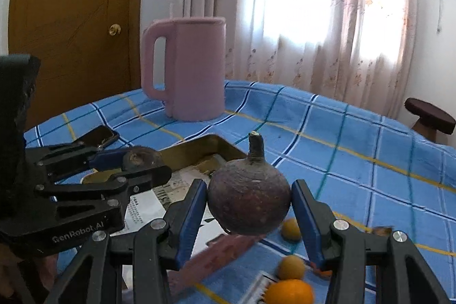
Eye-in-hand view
Someone ordered these by distance from the lens, farthest first: the stem at (255, 154), then the pink kettle at (193, 93). Is that wrong or correct?
Wrong.
Sweeping your gaze up the frame from its lower edge, which would you notice first, the purple turnip at (248, 192) or the pink kettle at (193, 93)?
The purple turnip.
Which is nearer to bumping into the top border of the picture: the stem at (255, 154) or the pink kettle at (193, 93)?
The pink kettle.
If one were laid flat on top of the other, which could end up completely hidden from above, the pink kettle at (193, 93) or the purple turnip at (248, 192)?
The purple turnip.
